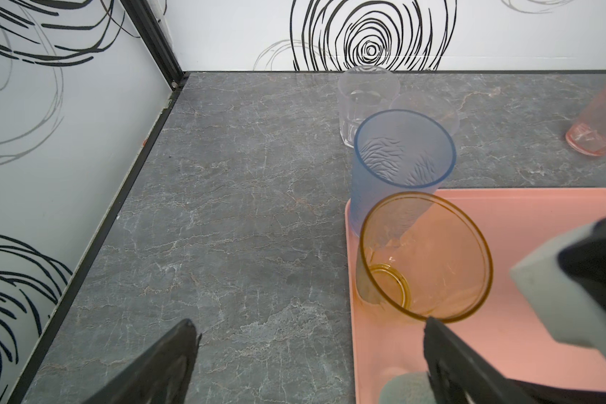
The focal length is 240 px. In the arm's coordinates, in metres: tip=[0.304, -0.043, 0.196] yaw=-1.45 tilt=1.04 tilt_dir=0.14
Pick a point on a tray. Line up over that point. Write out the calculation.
Tray: at (520, 217)
Where the gripper would land: (315, 349)
Offset right in the picture ≈ 0.272 m
Offset up in the picture ≈ 0.134 m
Picture right, in the arm's axes = (cos(yaw), sin(yaw)) = (cos(-1.45), sin(-1.45)) = (0.121, -0.993)
Picture up, in the arm's axes = (-sin(yaw), cos(yaw)) = (0.993, 0.121)
Move = offset right × picture right + offset up × picture up = 0.272 × (0.121, -0.993) + 0.134 × (0.993, 0.121) = (0.166, -0.254) m
New position = tip + move = (0.304, -0.043) + (0.166, -0.254) = (0.470, -0.297) m
Length of the move = √(0.166² + (-0.254)²) = 0.303 m
Already lined up (within 0.02 m)? 0.303 ≥ 0.02, so no
